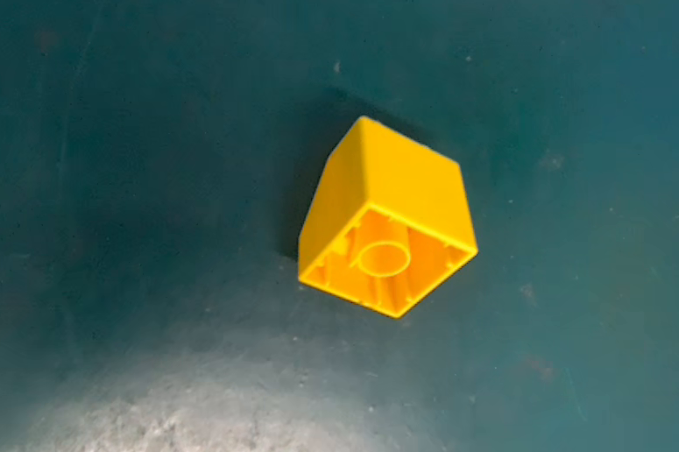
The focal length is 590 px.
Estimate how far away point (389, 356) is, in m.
0.17
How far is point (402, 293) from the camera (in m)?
0.15
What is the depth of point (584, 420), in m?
0.19
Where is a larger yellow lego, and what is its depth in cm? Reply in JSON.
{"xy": [387, 239], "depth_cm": 14.5}
